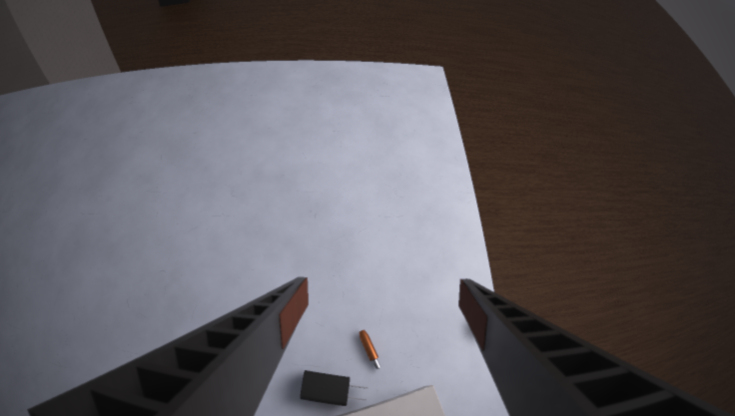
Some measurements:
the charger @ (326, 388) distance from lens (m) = 0.325
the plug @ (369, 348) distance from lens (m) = 0.360
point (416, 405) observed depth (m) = 0.309
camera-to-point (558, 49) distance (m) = 2.227
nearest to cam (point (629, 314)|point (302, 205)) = point (302, 205)
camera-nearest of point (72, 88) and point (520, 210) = point (72, 88)
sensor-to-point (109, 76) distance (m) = 0.542
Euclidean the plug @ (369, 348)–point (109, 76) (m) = 0.654
